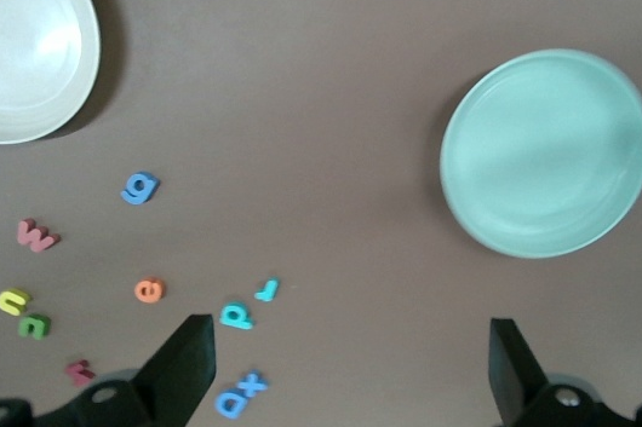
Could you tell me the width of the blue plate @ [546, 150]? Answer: My estimate is 20 centimetres.
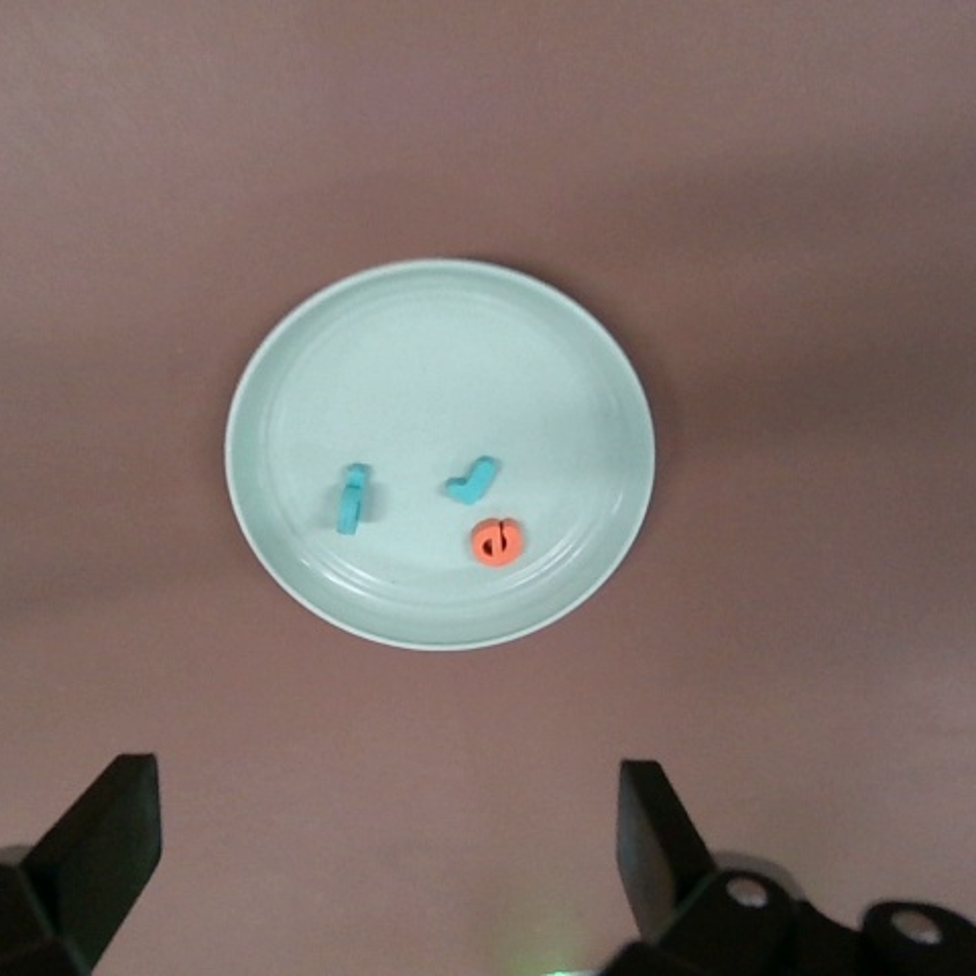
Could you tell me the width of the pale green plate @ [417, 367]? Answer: My estimate is 20 centimetres.
